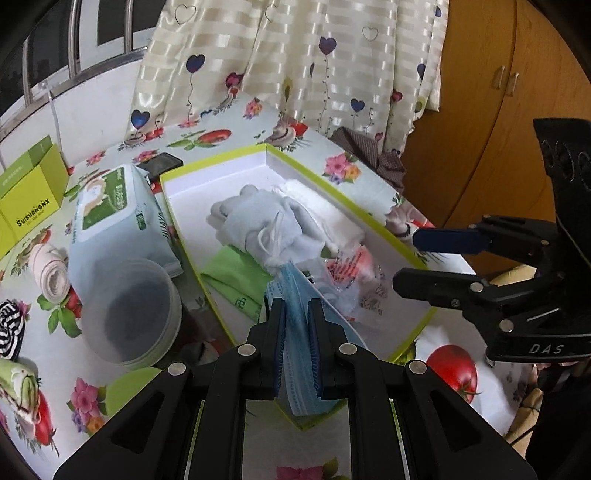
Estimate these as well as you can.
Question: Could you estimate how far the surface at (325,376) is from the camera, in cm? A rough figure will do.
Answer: 7

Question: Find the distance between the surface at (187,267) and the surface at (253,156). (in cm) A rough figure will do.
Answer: 18

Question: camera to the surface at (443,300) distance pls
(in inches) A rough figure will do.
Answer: 4

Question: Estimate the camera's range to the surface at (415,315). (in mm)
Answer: 167

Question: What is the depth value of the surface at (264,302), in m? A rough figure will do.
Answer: 0.15

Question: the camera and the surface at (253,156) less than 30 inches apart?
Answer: yes

